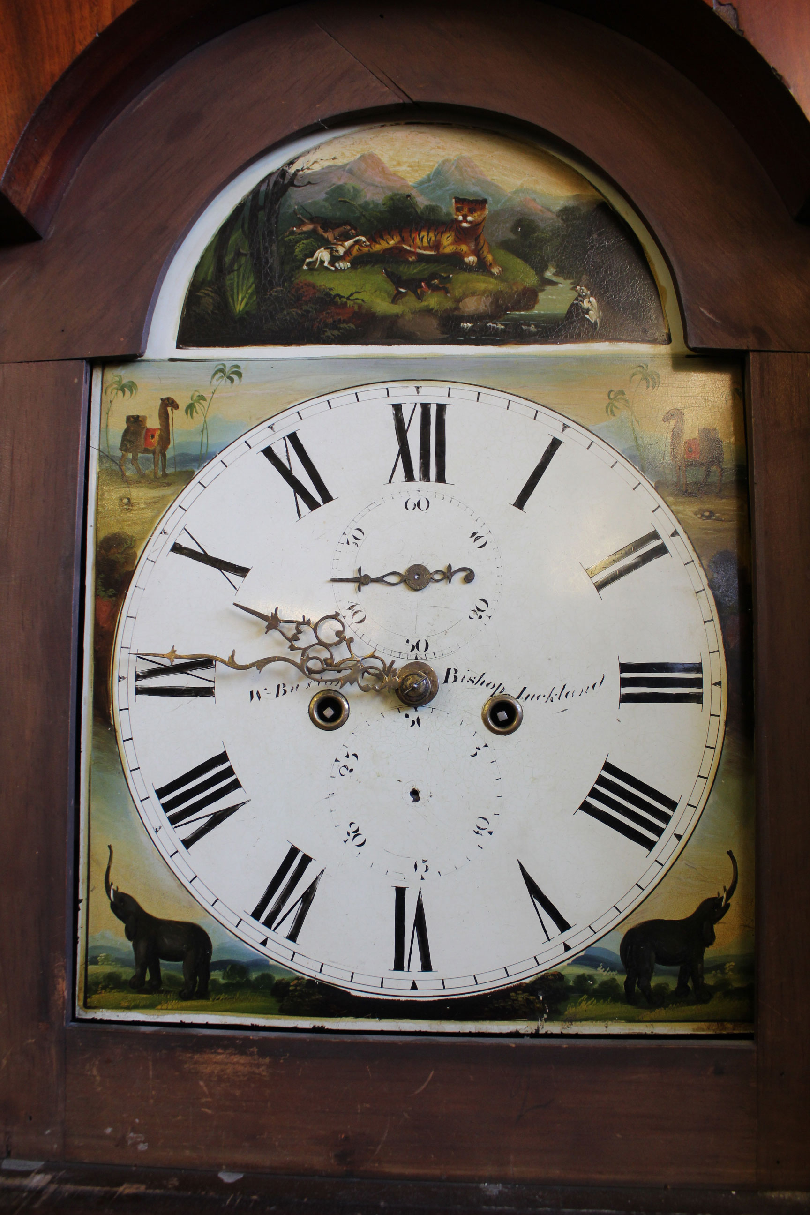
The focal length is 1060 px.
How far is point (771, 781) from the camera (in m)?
0.517
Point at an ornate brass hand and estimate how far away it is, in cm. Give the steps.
Pixel: (311, 655)
Edge pixels: (143, 655), (399, 672)
Apparent size = √((399 − 143)² + (672 − 655)²) = 257 px
Physical size ≈ 12.9 cm
Distance from the camera = focal length × physical size / apparent size = 1060 × 12.9 / 257 = 53.2 cm
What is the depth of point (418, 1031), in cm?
52.6
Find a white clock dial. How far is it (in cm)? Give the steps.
Pixel: (424, 780)
Edge pixels: (385, 994), (458, 386)
Apparent size = √((458 − 385)² + (994 − 386)²) = 612 px
Physical size ≈ 31.1 cm
Distance from the camera = focal length × physical size / apparent size = 1060 × 31.1 / 612 = 53.9 cm
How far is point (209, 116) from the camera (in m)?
0.556
